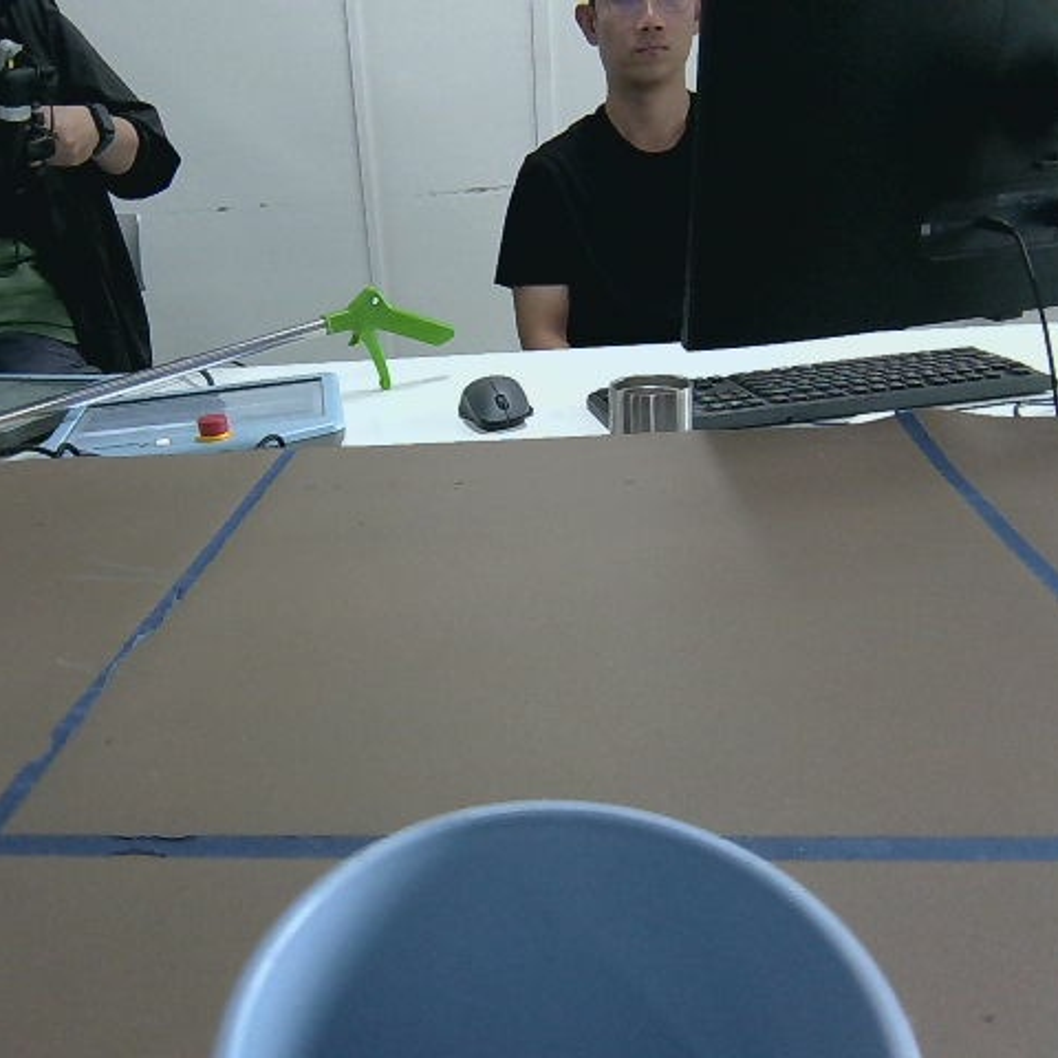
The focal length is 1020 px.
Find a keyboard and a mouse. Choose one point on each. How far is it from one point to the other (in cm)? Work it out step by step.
Keyboard: at (926, 375), depth: about 102.7 cm
Mouse: at (494, 402), depth: about 104.7 cm
Gap in the image plane: about 43.5 cm
Depth gap = 104.7 - 102.7 = 2.0 cm
Distance = sqrt(gap in the image plane^2 + depth gap^2) = sqrt(43.5^2 + 2.0^2) = 43.5 cm
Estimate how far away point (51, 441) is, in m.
1.014
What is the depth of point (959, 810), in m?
0.309
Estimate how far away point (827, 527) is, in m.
0.510
